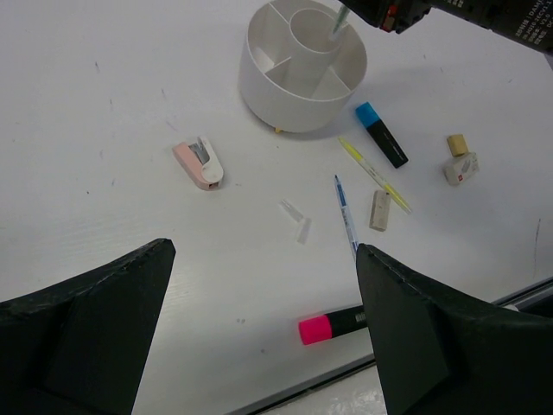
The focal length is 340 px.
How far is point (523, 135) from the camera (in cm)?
57.7
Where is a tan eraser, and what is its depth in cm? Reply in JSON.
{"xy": [455, 142], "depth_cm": 51.6}
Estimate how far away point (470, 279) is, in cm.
46.5
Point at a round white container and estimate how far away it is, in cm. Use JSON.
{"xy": [300, 75], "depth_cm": 39.8}
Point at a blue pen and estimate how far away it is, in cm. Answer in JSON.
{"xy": [346, 215], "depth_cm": 44.1}
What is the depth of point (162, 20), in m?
0.464
